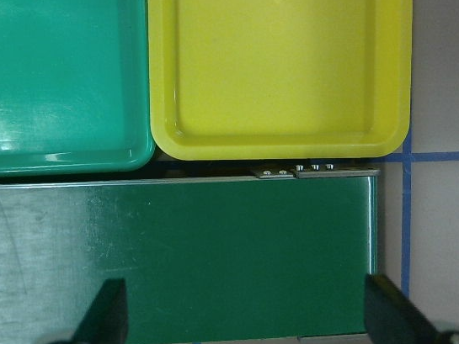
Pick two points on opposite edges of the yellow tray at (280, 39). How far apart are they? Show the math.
Actual span ≈ 26.4 cm
Edge pixels: (149, 51), (410, 51)
Apparent span = 410 - 149 = 261 px
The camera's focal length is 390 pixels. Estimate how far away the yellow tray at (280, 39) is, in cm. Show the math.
Distance = focal length · actual span / apparent span = 390 · 26.4 / 261 = 39.4 cm
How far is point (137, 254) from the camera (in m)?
0.35
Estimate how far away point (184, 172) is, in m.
0.42
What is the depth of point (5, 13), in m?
0.40
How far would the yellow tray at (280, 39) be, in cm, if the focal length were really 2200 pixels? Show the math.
Distance = focal length · actual span / apparent span = 2200 · 26.4 / 261 = 222.5 cm
